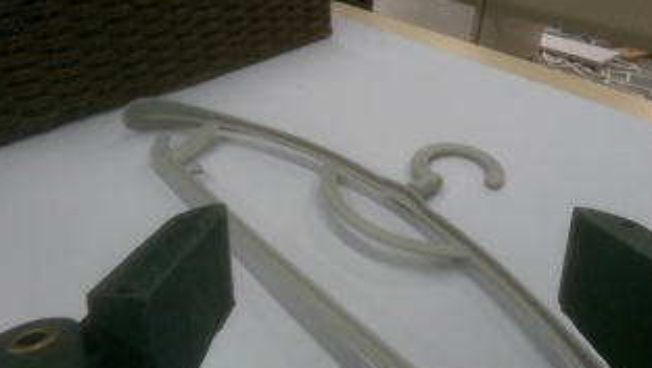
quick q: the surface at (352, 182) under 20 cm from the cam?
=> No
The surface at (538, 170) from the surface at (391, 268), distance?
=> Best guess: 14.7 cm.
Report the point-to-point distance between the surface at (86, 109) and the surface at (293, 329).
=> Roughly 27.8 cm in a straight line.
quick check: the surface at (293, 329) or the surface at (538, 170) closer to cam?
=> That would be the surface at (293, 329).
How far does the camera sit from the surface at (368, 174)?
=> 30.2 cm or so.
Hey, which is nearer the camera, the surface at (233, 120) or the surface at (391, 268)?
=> The surface at (391, 268) is in front.
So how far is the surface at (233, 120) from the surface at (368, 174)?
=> ~12.0 cm
